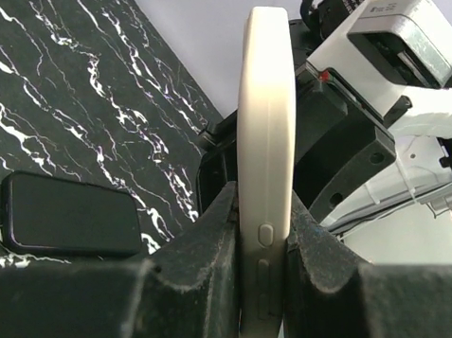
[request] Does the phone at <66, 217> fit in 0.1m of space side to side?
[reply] yep
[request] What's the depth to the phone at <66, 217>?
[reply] about 0.393m
